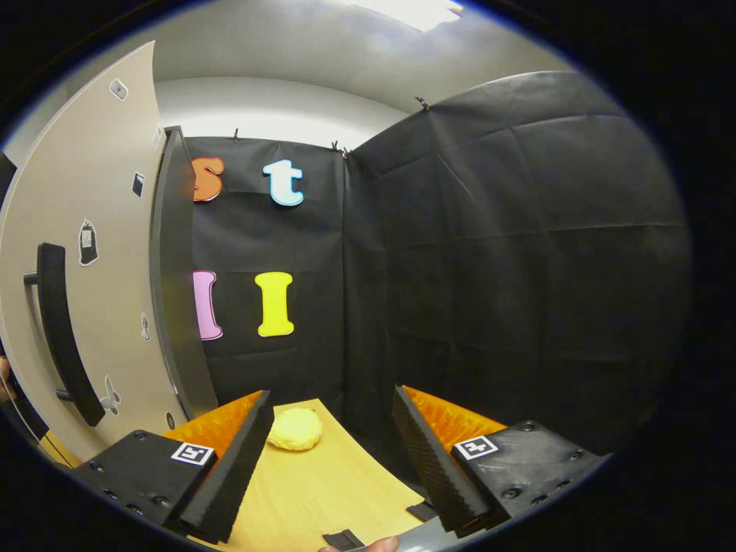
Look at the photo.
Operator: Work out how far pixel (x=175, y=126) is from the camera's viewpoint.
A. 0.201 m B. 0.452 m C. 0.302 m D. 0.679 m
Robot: C
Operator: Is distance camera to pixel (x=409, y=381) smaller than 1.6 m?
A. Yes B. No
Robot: A
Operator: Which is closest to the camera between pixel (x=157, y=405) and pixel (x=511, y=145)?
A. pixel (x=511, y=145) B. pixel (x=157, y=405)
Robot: B
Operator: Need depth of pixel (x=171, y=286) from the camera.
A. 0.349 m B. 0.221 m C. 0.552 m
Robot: A
